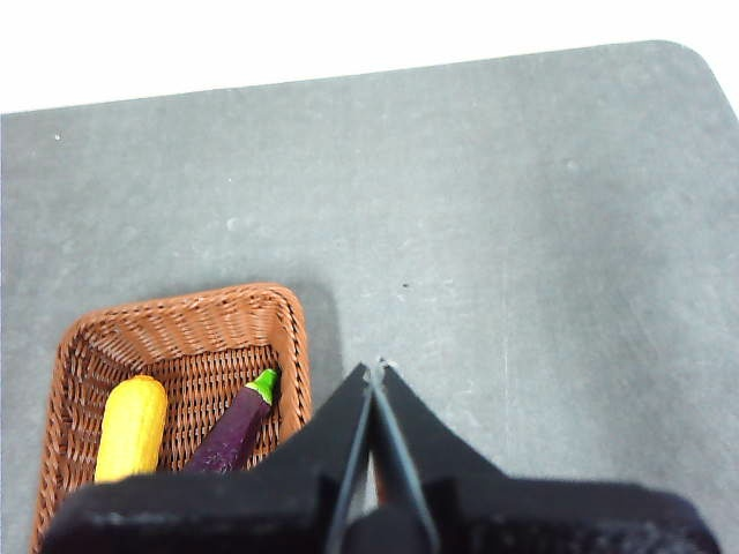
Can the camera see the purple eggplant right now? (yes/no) yes
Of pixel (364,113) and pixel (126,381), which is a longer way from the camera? pixel (364,113)
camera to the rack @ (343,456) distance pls This image doesn't seem to have a rack in it.
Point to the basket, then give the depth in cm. (295,346), 40.1 cm
